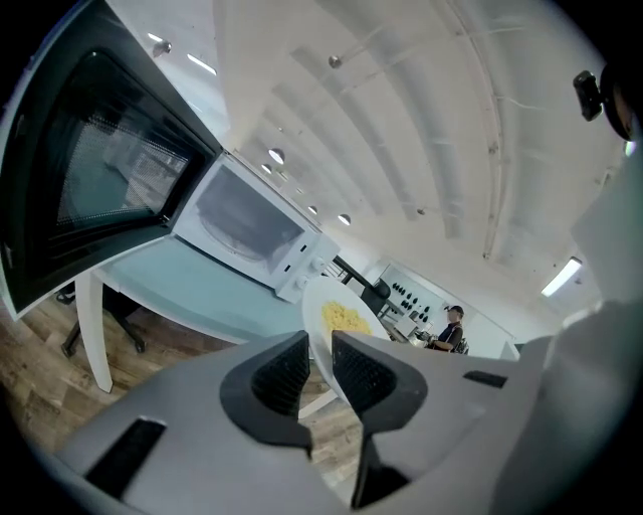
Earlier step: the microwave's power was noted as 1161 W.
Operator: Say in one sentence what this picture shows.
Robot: A gripper is holding a white plate of yellow food near an open microwave on a table.
Operator: Does pixel 438,151 sit beyond the 500 cm mark from the camera? (yes/no)
Robot: No
Operator: Which is the far one, the food at 346,318 or pixel 382,158?
Robot: pixel 382,158
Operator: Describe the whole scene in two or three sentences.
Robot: My gripper's two dark fingers are at a white plate with yellow food on it, and a white microwave with its door wide open sits on a pale blue-green tabletop. The room has a white ceiling with lights and a wood-look floor. A person in a cap and dark clothes is in the background.
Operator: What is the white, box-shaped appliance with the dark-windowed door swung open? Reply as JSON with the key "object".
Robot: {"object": "microwave"}
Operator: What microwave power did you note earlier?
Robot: The power noted was 1161 W.
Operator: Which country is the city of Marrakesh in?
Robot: Morocco
